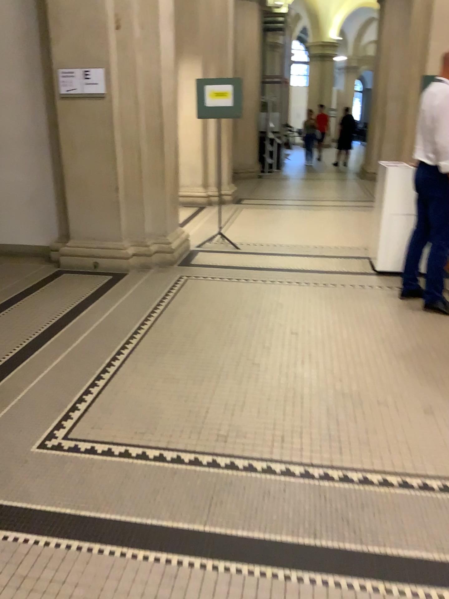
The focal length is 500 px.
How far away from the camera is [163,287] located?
4.40 metres

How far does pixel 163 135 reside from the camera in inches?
187

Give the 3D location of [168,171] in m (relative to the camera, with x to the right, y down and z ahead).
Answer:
(-0.54, -1.20, 4.89)

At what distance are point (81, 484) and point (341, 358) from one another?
1.78 metres

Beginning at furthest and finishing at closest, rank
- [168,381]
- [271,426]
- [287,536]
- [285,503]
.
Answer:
[168,381]
[271,426]
[285,503]
[287,536]

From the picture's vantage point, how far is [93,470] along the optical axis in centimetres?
213

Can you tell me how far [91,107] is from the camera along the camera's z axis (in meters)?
4.50

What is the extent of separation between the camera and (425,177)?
12.2 feet

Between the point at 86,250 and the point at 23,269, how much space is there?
63 cm

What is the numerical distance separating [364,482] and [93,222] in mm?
3665

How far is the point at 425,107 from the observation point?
11.9ft

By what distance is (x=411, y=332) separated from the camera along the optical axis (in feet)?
11.7

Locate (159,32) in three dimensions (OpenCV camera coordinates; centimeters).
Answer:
(-57, -229, 438)

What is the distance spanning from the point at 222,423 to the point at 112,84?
338cm

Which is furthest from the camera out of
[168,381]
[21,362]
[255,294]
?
[255,294]

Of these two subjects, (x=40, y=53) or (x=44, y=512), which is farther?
(x=40, y=53)

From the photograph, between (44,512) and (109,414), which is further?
(109,414)

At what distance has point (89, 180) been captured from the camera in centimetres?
477

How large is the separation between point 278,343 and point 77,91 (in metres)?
2.99

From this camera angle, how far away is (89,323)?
3.65 m

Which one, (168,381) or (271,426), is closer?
(271,426)

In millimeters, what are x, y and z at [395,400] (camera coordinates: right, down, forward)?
(929, 580, 2697)

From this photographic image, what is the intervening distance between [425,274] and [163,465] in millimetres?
2698
